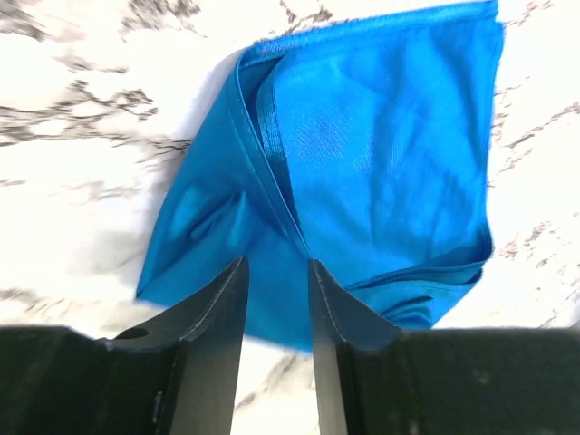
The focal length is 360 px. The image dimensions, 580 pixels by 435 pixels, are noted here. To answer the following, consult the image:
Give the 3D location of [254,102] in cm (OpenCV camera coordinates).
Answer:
(-1.7, -5.4, 16.1)

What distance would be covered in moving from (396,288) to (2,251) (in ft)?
0.73

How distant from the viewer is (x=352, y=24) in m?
0.17

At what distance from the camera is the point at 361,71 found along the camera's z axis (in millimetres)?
185

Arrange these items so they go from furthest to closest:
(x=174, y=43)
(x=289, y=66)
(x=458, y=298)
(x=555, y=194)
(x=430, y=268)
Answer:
(x=555, y=194) > (x=458, y=298) > (x=430, y=268) > (x=289, y=66) > (x=174, y=43)

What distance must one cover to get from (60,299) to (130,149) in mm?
69

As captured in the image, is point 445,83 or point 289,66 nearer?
point 289,66

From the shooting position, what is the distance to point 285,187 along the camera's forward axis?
0.18 meters

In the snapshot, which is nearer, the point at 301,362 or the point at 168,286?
the point at 168,286

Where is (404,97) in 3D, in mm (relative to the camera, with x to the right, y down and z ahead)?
(65, -72, 205)

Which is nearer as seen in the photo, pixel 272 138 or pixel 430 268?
pixel 272 138

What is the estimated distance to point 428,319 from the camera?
0.921 ft

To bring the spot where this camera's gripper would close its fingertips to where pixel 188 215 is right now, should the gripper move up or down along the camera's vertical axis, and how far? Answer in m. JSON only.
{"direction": "up", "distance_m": 0.022}

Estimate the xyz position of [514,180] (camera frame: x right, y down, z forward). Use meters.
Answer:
(0.190, -0.035, 0.301)

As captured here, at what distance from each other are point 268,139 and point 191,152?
0.04 meters

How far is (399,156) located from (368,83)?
5.0 centimetres

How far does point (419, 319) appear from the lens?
276mm

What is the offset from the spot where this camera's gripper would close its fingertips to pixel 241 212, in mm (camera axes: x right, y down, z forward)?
(-18, -23, 23)

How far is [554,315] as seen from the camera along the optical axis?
47.2cm

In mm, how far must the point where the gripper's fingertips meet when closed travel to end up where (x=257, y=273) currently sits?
41

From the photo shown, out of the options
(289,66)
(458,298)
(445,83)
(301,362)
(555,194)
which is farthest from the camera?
(555,194)

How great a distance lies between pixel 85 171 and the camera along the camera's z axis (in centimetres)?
13.6

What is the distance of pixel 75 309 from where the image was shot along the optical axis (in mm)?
151

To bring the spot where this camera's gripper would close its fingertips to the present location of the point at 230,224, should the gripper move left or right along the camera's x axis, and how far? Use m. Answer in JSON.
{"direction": "left", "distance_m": 0.023}

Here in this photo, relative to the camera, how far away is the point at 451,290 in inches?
10.98

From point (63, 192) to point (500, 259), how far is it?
1.165ft

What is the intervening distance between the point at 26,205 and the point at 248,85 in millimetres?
100
